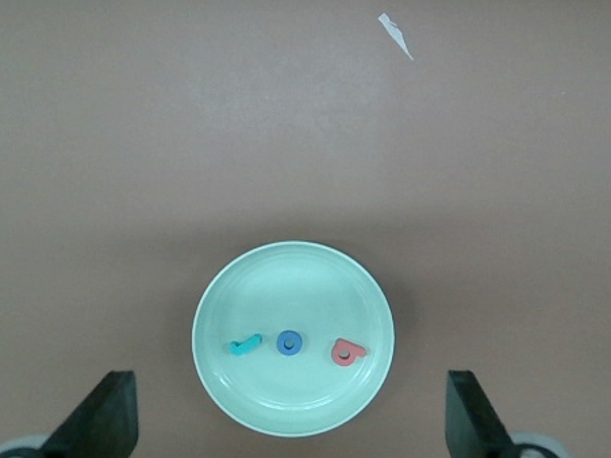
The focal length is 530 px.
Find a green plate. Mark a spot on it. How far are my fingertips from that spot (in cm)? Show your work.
Where the fingertips would meet: pixel (293, 382), depth ≈ 16.4 cm
Green plate: pixel (302, 287), depth ≈ 53.1 cm
Forward = object depth - fingertip depth = 53.1 - 16.4 = 36.7 cm
Right of the fingertips ≈ -1.4 cm
Down from the fingertips ≈ 4.2 cm
Straight-line distance = √(forward² + right² + down²) = √(36.7² + (-1.4)² + 4.2²) = 37.0 cm
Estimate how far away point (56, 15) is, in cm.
50.3
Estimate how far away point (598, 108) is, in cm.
53.7
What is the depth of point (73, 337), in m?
0.53
